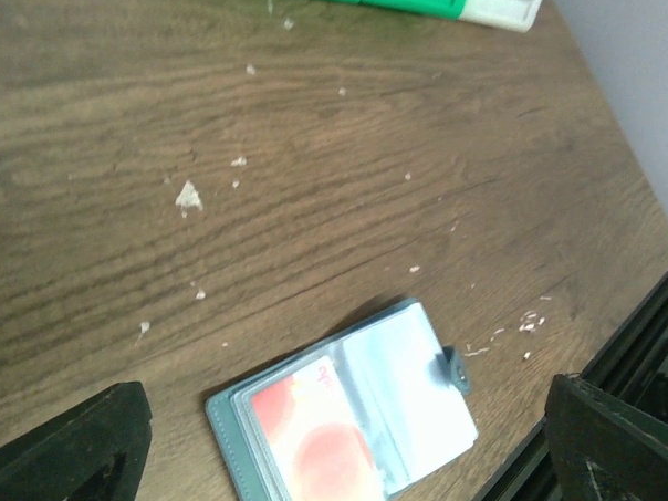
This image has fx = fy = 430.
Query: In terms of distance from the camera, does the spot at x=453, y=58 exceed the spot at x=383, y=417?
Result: Yes
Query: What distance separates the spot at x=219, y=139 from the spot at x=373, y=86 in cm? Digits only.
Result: 15.3
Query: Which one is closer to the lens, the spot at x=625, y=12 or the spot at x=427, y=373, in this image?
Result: spot at x=427, y=373
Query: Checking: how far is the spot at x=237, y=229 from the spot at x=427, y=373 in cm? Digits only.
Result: 14.9
